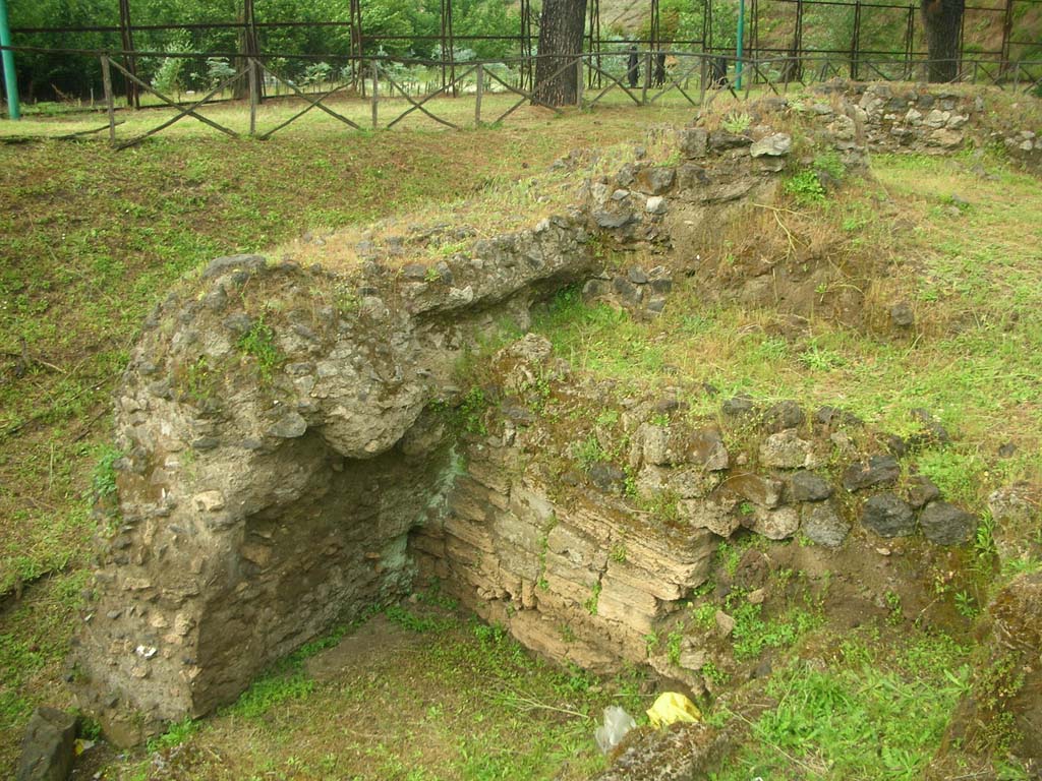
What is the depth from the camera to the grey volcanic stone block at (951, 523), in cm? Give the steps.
Edges: (919, 523), (977, 523)
Real size parallel to the image plane ≈ 31.9 cm
Size in the image = 977 - 919 = 58 px
Focal length ≈ 930 px
Distance from the camera = focal length * real size / size in the image = 930 * 31.9 / 58 = 511.5 cm
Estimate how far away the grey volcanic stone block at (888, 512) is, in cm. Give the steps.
Edges: (860, 514), (915, 515)
Real size parallel to the image plane ≈ 31.3 cm
Size in the image = sqrt((915 - 860)^2 + (515 - 514)^2) = 55 px
Distance from the camera = focal length * real size / size in the image = 930 * 31.3 / 55 = 529.3 cm
